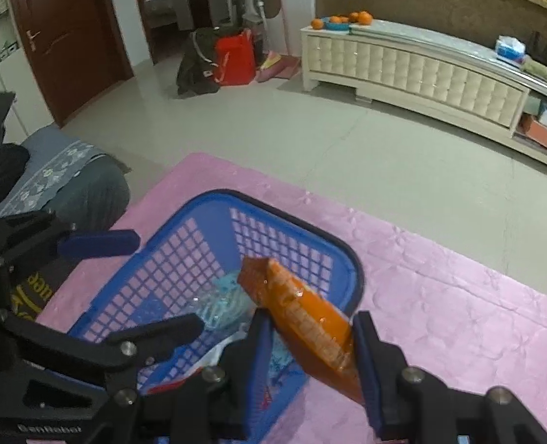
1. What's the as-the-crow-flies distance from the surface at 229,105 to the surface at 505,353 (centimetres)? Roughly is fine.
163
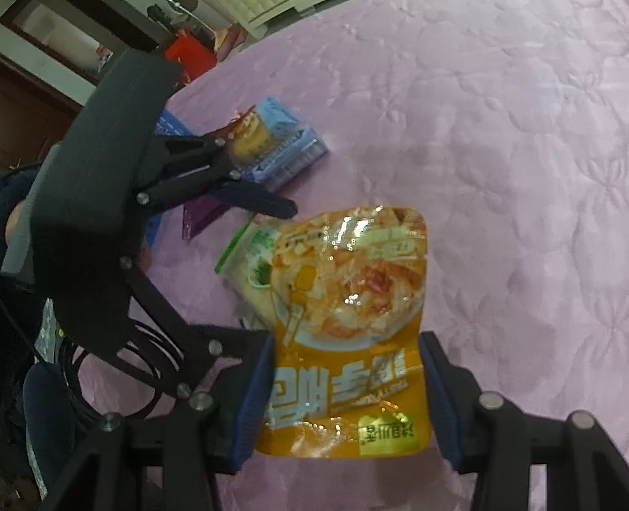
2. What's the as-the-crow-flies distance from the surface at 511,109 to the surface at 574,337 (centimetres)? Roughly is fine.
14
